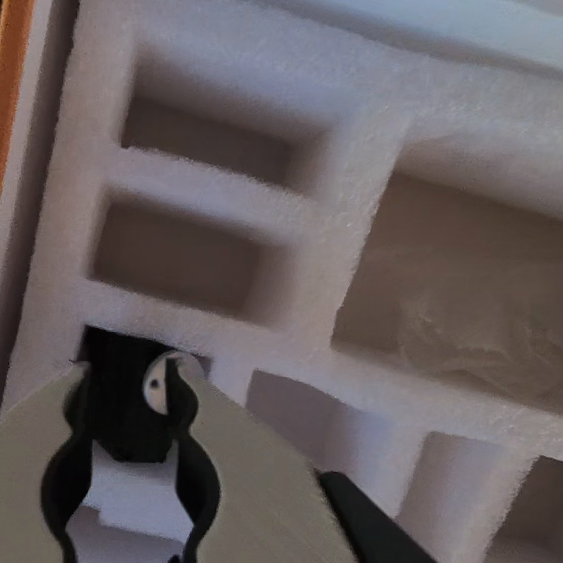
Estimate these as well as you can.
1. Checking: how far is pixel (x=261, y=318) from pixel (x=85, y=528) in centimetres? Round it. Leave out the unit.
9
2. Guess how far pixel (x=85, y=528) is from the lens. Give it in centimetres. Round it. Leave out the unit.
15
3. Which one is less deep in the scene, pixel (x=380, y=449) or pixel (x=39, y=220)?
pixel (x=39, y=220)
